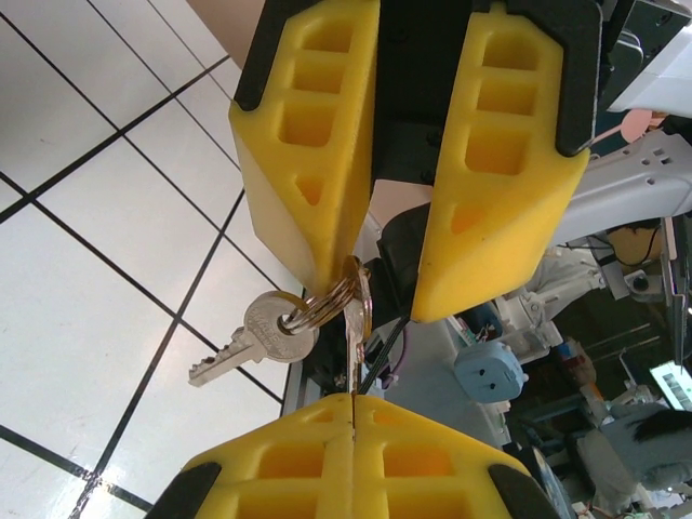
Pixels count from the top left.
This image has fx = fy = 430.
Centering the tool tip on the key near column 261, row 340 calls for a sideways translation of 1.9 cm left.
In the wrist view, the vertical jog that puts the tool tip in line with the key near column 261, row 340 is 1.8 cm up.
